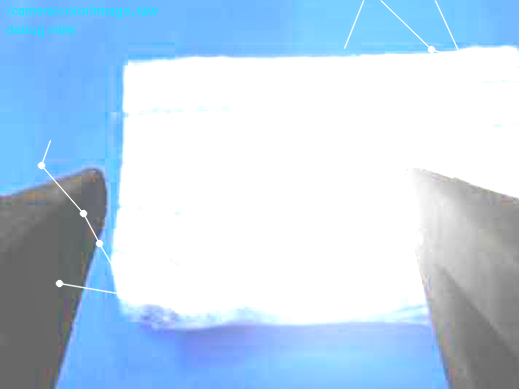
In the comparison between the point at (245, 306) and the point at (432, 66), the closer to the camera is the point at (245, 306).
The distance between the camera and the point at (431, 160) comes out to 40.5 centimeters.
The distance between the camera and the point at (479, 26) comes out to 46.6 centimeters.
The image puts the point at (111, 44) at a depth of 46.5 centimeters.
